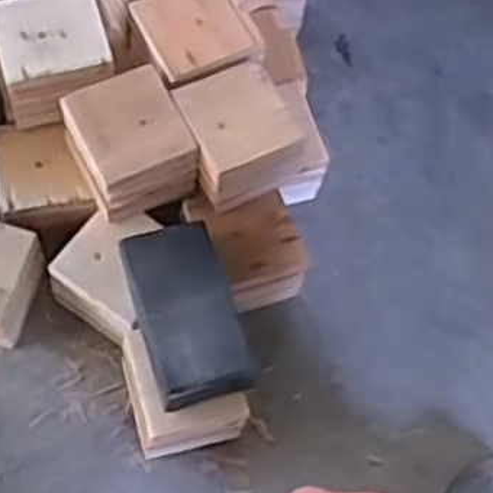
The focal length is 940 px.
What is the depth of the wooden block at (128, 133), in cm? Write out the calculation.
Opposite edges: (104, 79), (156, 207)
Physical span ≈ 11.7 cm
Span in the image = √((156 − 104)² + (207 − 79)²) = 138 px
Depth = focal length × physical span ÷ span in the image = 940 × 11.7 ÷ 138 = 79.7 cm
